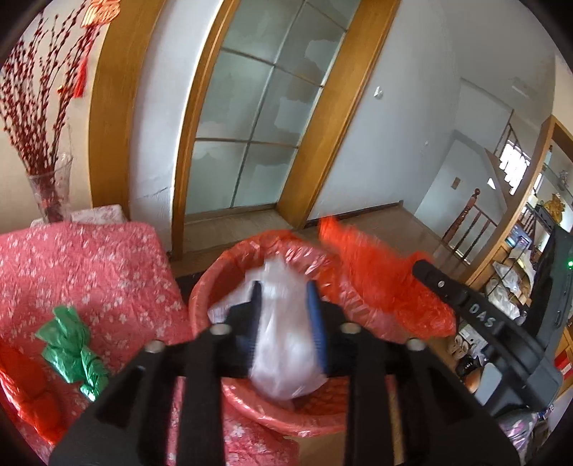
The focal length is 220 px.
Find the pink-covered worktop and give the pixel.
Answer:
(89, 265)

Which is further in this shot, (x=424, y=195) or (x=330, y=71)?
(x=424, y=195)

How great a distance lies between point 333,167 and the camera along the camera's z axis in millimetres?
1516

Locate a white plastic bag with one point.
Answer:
(283, 343)

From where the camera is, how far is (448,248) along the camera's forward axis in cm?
311.0

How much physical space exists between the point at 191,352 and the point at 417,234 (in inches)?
136.59

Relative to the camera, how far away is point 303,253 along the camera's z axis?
0.363 meters

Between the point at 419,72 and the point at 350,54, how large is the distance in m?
0.972

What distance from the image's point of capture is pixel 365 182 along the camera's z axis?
2016 mm

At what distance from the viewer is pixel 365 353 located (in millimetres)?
62

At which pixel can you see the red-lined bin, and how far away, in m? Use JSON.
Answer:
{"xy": [221, 283], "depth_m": 0.260}

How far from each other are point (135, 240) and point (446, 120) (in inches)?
168.58

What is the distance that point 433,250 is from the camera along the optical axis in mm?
2709

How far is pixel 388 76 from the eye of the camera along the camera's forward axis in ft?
3.907

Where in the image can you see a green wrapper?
(72, 343)

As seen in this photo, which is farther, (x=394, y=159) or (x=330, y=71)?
(x=394, y=159)

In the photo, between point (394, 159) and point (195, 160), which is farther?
point (394, 159)

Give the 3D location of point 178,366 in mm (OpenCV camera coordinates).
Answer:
(-39, 48, 62)

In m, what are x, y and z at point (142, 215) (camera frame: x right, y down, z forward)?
(-0.610, -0.081, 0.799)

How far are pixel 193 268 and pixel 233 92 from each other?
0.980 metres

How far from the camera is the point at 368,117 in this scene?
54.35 inches
